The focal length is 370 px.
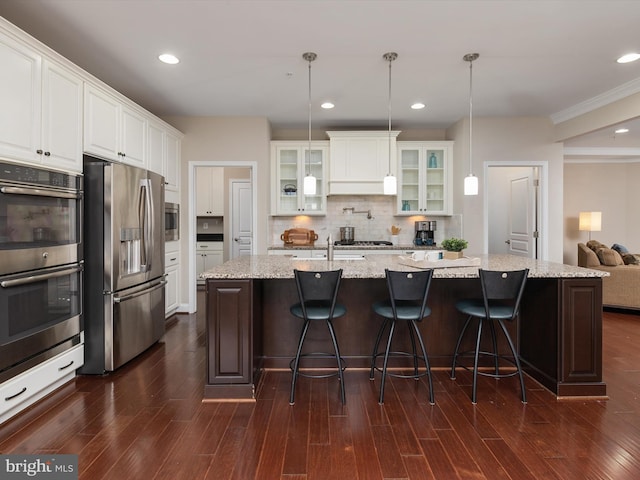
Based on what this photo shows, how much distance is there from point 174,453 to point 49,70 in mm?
2645

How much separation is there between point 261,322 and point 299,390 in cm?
64

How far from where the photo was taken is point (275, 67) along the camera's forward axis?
3.46 metres

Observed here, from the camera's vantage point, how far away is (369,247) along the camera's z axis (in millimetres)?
5027

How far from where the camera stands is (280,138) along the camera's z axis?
5.67 m

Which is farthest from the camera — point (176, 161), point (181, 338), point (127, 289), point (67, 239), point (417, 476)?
point (176, 161)

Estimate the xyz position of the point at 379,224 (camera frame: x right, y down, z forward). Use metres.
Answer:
(0.93, -0.24, 5.73)

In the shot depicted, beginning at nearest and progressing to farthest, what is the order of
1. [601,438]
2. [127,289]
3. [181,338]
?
[601,438]
[127,289]
[181,338]

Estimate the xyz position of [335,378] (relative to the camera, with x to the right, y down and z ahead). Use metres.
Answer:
(0.12, 1.11, 2.93)

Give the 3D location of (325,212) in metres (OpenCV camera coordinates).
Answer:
(0.08, -0.41, 5.45)

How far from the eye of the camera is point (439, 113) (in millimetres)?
4891

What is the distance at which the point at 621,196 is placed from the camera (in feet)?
24.3

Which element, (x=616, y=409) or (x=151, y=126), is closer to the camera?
(x=616, y=409)

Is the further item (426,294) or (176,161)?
(176,161)

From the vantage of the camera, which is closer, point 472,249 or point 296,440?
point 296,440

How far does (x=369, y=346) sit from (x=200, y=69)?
3.01 m

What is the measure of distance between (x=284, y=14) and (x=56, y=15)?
1619 mm

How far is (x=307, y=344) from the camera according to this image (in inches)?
121

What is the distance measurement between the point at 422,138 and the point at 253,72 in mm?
3111

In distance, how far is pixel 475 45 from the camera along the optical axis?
3.03 meters

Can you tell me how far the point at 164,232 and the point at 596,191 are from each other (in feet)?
26.5

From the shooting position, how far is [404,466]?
1.85m

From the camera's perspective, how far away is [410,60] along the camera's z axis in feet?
10.8
